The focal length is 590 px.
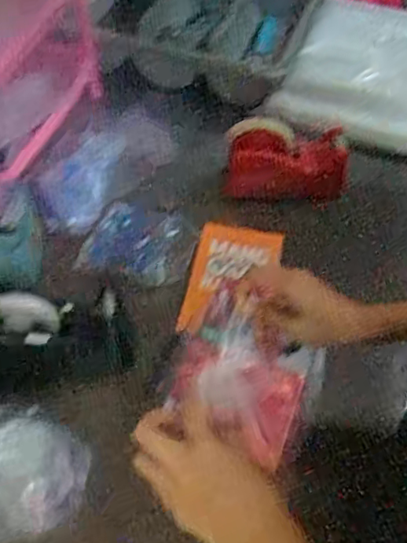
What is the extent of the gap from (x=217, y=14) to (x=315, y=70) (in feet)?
0.678

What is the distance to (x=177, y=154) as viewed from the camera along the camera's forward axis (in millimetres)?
818

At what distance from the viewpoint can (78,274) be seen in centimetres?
69.2

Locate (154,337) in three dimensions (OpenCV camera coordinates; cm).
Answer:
(-5.4, 7.2, 65.4)

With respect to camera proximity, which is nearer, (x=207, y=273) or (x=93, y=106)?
(x=207, y=273)

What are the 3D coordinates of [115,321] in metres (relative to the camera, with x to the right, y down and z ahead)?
(-0.096, 0.054, 0.653)

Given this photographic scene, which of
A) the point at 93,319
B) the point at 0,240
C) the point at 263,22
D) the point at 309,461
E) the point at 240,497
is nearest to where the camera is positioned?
the point at 240,497

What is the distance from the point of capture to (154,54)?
907 millimetres

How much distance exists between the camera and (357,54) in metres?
0.867

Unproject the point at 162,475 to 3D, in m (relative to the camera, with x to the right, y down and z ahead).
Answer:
(-0.030, 0.148, 0.436)

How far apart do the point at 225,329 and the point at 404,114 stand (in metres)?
0.478

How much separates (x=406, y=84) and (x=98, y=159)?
45.8cm

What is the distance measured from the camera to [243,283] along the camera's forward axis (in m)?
0.565

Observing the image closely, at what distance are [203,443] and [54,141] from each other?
0.545 meters

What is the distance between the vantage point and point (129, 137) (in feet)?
2.706

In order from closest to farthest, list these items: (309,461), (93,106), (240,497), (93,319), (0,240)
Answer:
(240,497)
(309,461)
(93,319)
(0,240)
(93,106)

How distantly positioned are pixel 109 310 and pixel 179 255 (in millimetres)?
123

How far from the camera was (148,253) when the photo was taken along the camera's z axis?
2.379 ft

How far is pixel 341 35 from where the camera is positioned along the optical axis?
0.871 m

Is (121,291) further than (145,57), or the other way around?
(145,57)

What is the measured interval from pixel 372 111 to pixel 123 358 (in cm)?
50.5

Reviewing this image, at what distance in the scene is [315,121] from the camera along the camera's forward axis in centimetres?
83.8

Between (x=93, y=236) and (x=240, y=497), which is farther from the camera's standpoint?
(x=93, y=236)
